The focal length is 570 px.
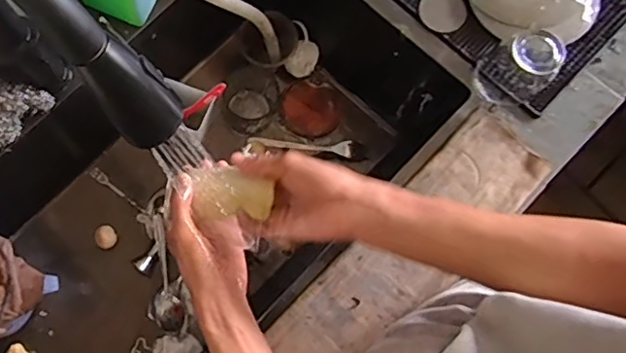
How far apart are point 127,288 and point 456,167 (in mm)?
493

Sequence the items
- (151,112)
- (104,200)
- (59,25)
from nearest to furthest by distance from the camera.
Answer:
1. (59,25)
2. (151,112)
3. (104,200)

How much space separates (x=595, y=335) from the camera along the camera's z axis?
0.37m

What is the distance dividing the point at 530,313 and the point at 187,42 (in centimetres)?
74.5

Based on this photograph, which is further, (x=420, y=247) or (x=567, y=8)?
(x=567, y=8)

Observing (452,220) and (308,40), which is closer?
(452,220)

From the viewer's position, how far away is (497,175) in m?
0.72

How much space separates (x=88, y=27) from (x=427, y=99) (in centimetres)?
57.7

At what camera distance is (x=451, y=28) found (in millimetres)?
751

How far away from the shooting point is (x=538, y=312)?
435 mm

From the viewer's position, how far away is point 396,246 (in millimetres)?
545

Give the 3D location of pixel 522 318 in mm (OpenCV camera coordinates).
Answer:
(145, 100, 447)

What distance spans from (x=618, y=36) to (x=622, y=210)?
4.059ft

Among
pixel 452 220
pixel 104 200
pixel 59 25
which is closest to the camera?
pixel 59 25

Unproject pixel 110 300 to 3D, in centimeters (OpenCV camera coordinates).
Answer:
(-30.7, 18.8, 82.4)

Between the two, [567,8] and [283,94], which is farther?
[283,94]

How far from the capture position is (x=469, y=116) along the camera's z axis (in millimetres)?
730

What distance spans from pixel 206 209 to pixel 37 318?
41.8 cm

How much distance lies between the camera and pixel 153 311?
0.82m

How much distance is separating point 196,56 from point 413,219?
2.012 feet

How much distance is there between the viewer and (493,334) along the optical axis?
0.47 metres

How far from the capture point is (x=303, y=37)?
2.927 feet

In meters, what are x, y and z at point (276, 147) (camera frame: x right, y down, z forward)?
(-0.062, -0.047, 0.904)
